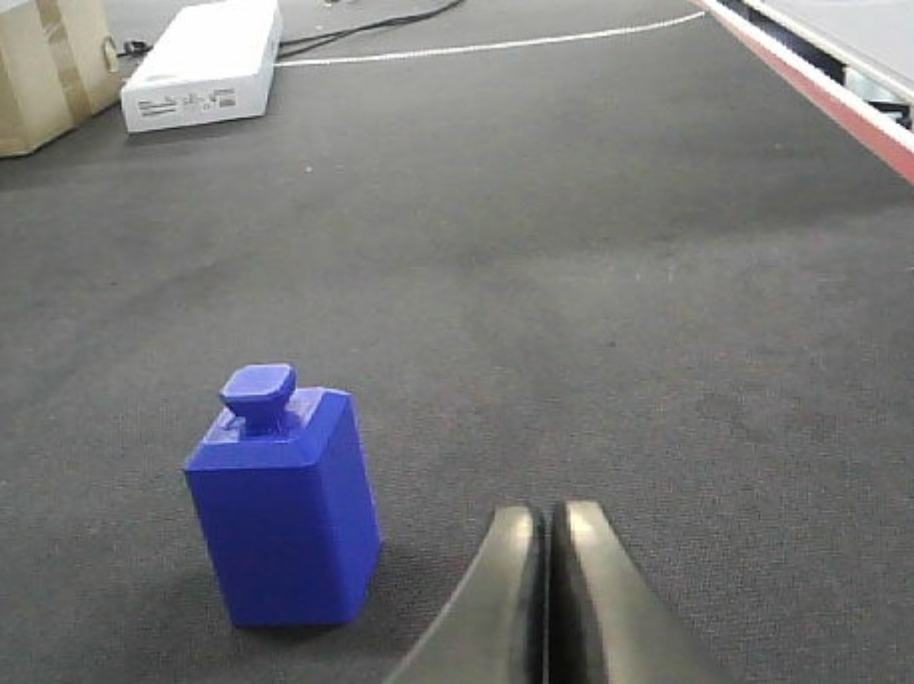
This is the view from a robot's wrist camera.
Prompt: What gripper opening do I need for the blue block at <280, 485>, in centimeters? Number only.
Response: 5.8

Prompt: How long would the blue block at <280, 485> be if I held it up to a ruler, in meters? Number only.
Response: 0.092

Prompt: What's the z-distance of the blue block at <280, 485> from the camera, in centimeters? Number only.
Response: 32.0

